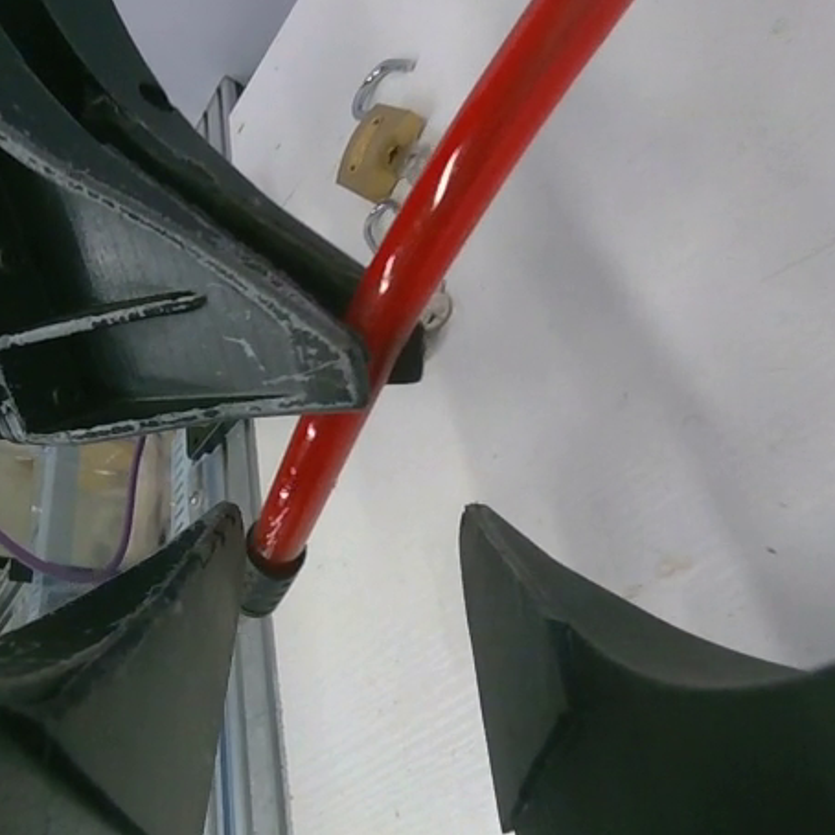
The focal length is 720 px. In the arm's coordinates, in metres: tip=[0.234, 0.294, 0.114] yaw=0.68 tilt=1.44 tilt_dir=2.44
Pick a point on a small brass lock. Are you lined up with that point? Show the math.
Small brass lock: pixel (387, 133)
Where the gripper would land if lowered vertically: (636, 588)
Error right in the picture ≈ -0.083 m
Error up in the picture ≈ 0.244 m
Picture right, in the arm's axes = (cos(yaw), sin(yaw)) = (cos(0.68), sin(0.68)) = (0.778, 0.629)
Picture up, in the arm's axes = (-sin(yaw), cos(yaw)) = (-0.629, 0.778)
Move = error right × picture right + error up × picture up = -0.083 × (0.778, 0.629) + 0.244 × (-0.629, 0.778) = (-0.218, 0.138) m
New position = tip + move = (0.234, 0.294) + (-0.218, 0.138) = (0.016, 0.432) m
Distance to move = √((-0.218)² + 0.138²) = 0.258 m
Lined up (within 0.02 m)? 0.258 ≥ 0.02, so no
